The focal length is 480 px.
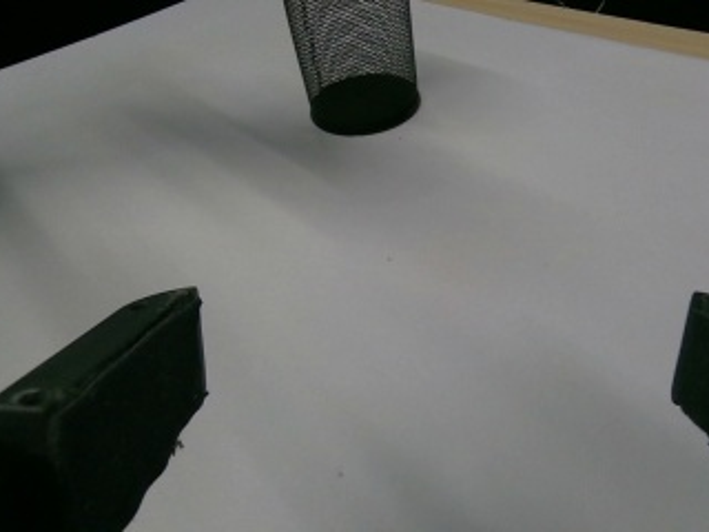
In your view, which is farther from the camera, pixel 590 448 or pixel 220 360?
pixel 220 360

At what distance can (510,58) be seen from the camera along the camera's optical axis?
382 mm

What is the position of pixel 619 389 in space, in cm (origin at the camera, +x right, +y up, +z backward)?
(10.3, -4.8, -18.0)

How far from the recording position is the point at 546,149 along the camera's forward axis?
29.1 cm

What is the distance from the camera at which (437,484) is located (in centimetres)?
17.0

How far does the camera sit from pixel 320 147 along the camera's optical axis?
0.337 m

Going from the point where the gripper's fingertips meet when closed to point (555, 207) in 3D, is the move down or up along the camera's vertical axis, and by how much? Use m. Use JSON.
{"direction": "up", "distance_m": 0.039}

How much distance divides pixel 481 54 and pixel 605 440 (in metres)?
0.329

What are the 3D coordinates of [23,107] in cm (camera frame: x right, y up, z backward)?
(-30.5, 14.7, -46.5)

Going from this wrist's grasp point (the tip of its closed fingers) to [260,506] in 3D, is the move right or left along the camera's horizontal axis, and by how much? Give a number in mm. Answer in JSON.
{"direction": "left", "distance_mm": 51}

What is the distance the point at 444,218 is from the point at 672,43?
31.5 centimetres

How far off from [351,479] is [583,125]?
0.260 m

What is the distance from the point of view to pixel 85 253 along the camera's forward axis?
0.986ft

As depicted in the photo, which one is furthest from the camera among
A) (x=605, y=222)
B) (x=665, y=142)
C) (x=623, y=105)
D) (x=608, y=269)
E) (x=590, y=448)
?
(x=623, y=105)

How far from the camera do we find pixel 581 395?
0.181 metres

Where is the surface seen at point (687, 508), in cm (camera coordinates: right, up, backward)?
(10.9, -7.9, -14.8)

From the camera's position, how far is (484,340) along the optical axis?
0.207 metres

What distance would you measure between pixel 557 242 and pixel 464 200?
59mm

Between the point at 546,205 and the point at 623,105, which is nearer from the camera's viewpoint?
the point at 546,205

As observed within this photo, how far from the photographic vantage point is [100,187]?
0.348m

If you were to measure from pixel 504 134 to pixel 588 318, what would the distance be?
153mm

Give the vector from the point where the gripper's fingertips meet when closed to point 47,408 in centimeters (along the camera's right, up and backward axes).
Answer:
(-5.2, -1.0, 5.4)

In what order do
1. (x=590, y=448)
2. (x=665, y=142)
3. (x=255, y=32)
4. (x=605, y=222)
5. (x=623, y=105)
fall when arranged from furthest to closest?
(x=255, y=32), (x=623, y=105), (x=665, y=142), (x=605, y=222), (x=590, y=448)

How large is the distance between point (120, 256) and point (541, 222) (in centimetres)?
24.1

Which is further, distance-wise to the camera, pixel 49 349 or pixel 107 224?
pixel 107 224

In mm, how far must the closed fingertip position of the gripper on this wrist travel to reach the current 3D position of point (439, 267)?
133

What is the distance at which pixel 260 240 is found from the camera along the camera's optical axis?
0.279 metres
